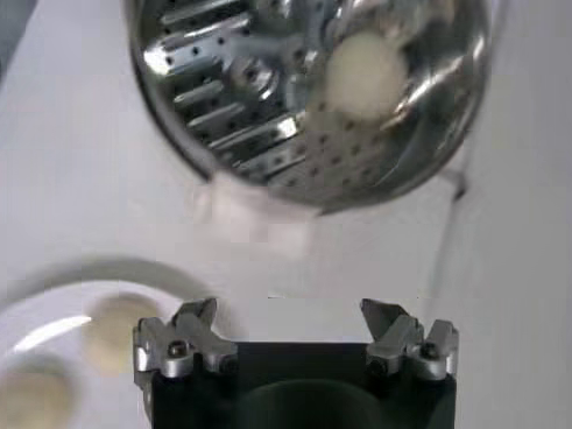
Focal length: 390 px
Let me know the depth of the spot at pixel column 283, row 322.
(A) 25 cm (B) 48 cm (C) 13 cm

(B)

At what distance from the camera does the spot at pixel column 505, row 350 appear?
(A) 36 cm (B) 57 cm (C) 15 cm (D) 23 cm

(B)

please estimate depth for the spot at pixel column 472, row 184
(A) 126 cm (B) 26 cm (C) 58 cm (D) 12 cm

(C)

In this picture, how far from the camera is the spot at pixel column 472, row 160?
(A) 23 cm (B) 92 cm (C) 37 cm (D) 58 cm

(D)

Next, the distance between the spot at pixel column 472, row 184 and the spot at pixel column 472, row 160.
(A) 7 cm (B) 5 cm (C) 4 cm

(C)

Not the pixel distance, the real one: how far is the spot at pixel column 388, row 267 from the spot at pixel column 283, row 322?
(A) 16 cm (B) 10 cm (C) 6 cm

(A)

